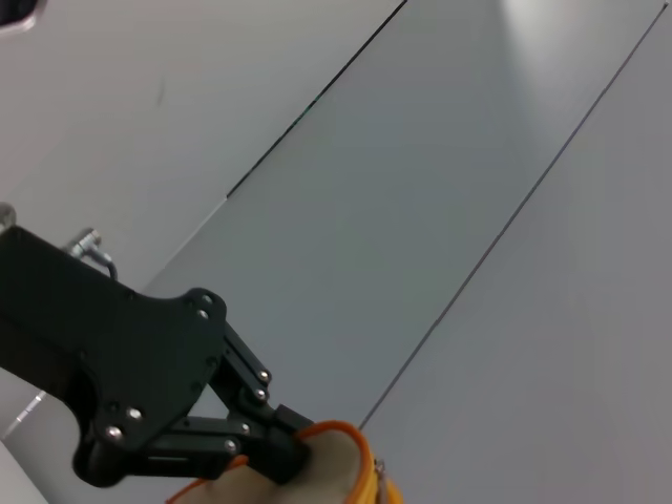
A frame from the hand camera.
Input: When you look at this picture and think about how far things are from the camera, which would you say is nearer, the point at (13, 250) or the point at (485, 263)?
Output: The point at (13, 250)
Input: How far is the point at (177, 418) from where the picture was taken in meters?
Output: 0.241 metres
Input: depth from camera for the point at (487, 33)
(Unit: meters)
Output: 0.883 metres
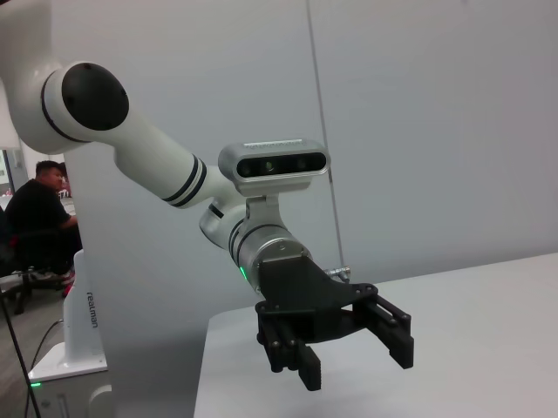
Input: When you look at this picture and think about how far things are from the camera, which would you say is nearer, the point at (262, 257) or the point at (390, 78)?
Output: The point at (262, 257)
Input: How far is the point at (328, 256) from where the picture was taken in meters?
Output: 0.850 metres
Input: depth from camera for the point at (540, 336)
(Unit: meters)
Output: 0.611 metres
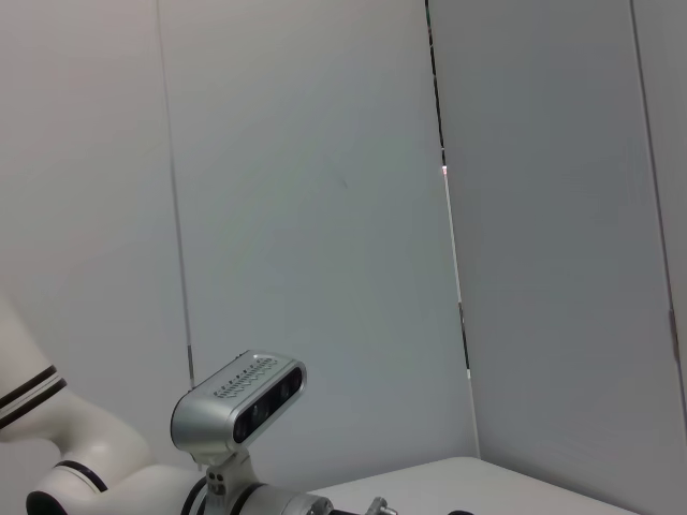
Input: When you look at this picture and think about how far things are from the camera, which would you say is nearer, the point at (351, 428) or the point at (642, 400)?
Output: The point at (642, 400)
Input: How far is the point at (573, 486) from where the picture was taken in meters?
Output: 0.776 metres
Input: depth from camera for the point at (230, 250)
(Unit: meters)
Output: 0.866 metres
